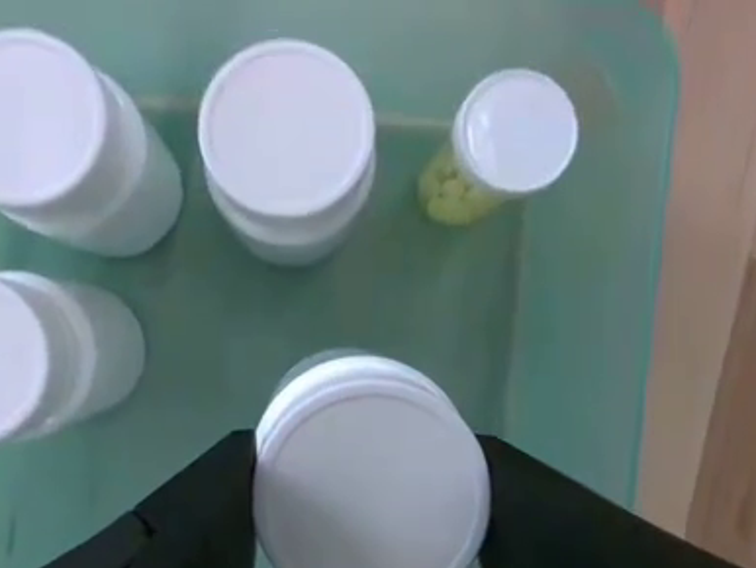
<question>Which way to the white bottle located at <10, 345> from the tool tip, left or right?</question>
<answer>Left.</answer>
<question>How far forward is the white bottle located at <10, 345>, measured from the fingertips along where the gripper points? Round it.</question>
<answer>2 centimeters.</answer>
